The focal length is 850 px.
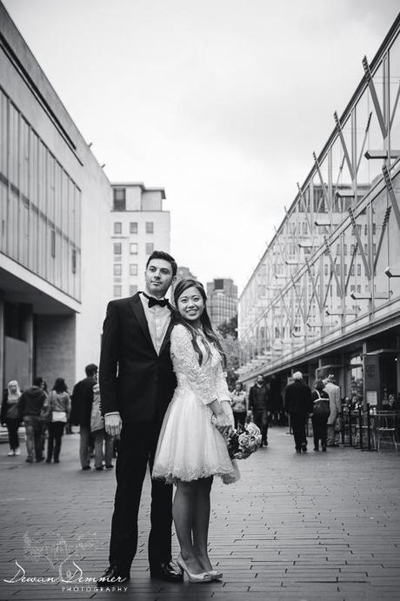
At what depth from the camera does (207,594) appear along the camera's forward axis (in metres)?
4.81

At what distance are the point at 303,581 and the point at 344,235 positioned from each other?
1016 inches

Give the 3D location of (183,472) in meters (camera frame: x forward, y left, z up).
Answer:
(5.18, 0.10, -1.05)

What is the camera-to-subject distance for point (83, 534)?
23.6ft

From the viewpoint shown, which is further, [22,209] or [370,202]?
[22,209]

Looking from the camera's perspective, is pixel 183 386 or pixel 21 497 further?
pixel 21 497

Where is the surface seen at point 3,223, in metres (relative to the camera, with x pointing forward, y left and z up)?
(29.55, 6.85, 2.66)

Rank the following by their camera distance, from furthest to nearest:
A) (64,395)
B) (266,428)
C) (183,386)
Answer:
(266,428) > (64,395) > (183,386)

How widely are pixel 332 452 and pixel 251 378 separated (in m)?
49.8

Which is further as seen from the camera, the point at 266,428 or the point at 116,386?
the point at 266,428

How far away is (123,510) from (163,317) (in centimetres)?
126

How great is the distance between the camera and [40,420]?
57.4ft

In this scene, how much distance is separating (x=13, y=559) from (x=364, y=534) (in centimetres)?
283

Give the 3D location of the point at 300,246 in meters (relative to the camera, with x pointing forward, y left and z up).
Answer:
(38.78, -4.59, 2.46)

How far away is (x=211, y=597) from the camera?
4.71m

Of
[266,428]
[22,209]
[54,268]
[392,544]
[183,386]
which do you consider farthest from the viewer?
[54,268]

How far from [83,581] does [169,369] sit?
55.0 inches

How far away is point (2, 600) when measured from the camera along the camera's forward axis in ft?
15.5

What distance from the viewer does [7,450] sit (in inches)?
891

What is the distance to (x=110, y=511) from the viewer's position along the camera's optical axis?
28.9 feet

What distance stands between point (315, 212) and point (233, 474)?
33.1m

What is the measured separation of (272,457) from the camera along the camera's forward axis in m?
17.3

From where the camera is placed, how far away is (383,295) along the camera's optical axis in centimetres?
2423
